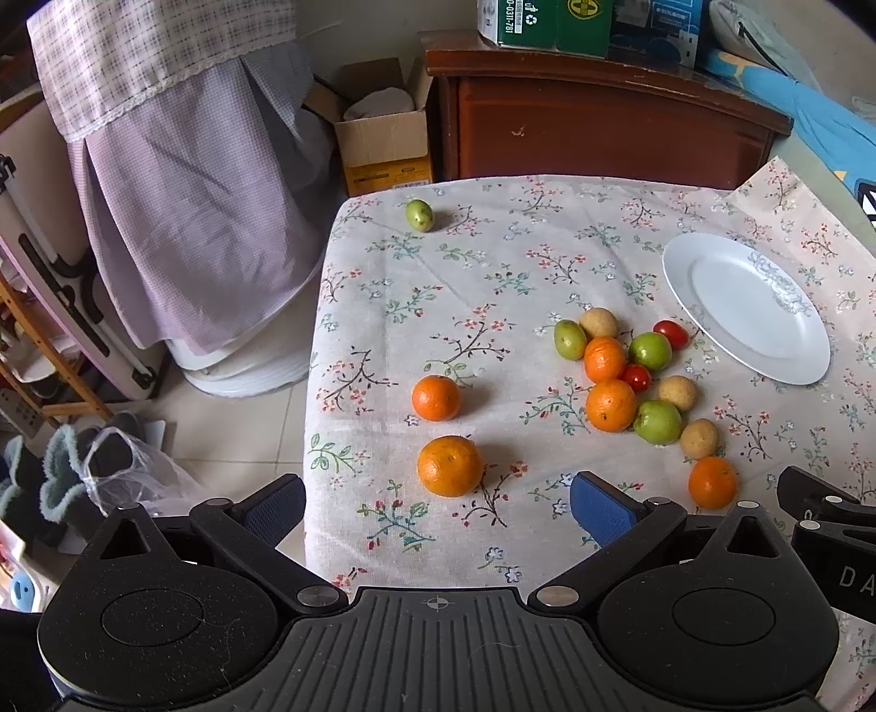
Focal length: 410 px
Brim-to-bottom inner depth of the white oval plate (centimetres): 1.0
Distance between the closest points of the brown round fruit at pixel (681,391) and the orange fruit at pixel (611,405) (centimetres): 3.1
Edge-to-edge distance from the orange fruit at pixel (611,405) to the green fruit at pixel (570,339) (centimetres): 3.7
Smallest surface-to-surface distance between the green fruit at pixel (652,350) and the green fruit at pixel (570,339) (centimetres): 3.5
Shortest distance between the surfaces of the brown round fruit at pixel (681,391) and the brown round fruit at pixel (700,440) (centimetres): 1.4
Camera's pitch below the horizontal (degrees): 50
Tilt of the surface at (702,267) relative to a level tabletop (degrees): 6
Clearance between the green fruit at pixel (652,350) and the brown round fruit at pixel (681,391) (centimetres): 1.3
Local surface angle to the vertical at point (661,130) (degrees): 3
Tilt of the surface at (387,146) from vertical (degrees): 6
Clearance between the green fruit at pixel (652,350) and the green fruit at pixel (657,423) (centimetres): 3.7
